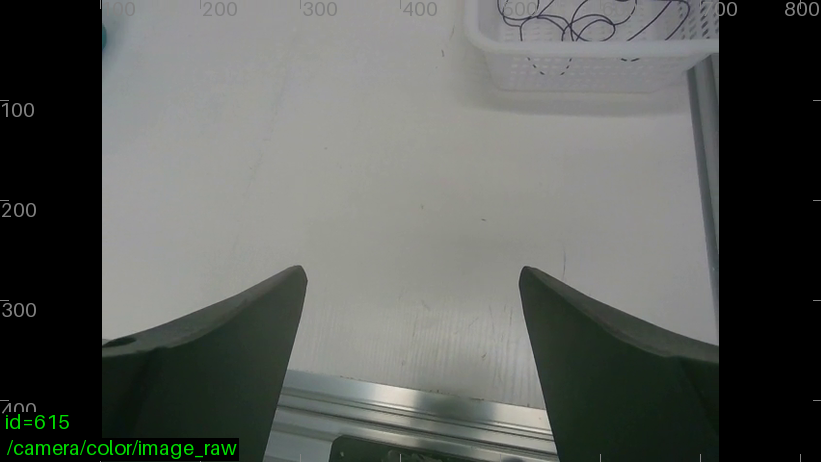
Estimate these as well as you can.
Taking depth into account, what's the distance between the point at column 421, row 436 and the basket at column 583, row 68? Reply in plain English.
Taking depth into account, the point at column 421, row 436 and the basket at column 583, row 68 are 0.408 meters apart.

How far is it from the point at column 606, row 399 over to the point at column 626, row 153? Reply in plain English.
The point at column 606, row 399 and the point at column 626, row 153 sit about 0.408 meters from each other.

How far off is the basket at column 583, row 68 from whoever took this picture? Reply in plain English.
Looking through the camera, the basket at column 583, row 68 is about 0.398 meters away.

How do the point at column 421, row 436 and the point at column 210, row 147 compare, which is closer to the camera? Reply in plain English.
When the point at column 421, row 436 and the point at column 210, row 147 are compared by distance to the camera, the closer is the point at column 421, row 436.

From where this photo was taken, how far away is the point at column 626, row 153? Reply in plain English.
The z-distance from the camera to the point at column 626, row 153 is 0.416 meters.

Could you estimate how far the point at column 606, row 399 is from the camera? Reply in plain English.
Measured from the camera, the point at column 606, row 399 is 0.083 meters away.

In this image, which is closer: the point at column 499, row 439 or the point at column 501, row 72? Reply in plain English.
Comparing the point at column 499, row 439 and the point at column 501, row 72, the smaller distance from the camera belongs to the point at column 499, row 439.

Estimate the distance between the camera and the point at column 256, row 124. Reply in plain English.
Seen from the camera, the point at column 256, row 124 lies at a depth of 0.495 meters.

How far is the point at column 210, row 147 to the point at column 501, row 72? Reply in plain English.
The point at column 210, row 147 and the point at column 501, row 72 sit about 0.378 meters from each other.

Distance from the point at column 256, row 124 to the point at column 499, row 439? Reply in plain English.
The direct distance between the point at column 499, row 439 and the point at column 256, row 124 works out to 0.465 meters.

